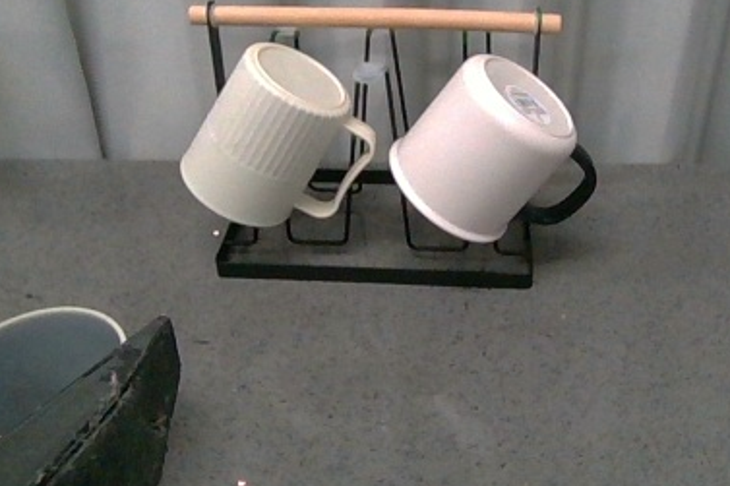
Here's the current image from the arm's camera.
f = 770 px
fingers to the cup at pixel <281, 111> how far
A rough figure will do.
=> I estimate 37cm.
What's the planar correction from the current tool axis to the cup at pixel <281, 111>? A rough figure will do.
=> Go 9cm left and 13cm down.
